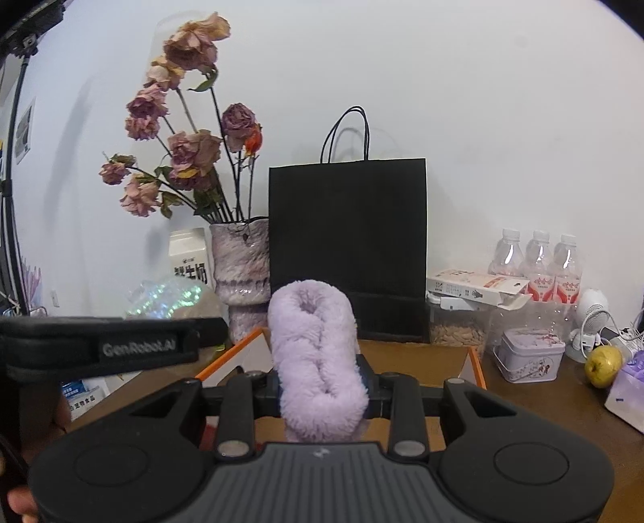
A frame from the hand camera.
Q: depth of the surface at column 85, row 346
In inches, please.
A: 2.9 in
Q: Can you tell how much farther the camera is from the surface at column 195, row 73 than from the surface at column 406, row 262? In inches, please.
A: 4.5 in
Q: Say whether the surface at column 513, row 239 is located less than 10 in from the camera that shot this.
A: No
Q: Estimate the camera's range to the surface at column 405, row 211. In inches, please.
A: 15.4 in
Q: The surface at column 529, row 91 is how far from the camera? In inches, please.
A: 13.9 in
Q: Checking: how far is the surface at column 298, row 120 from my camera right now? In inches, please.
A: 20.0 in
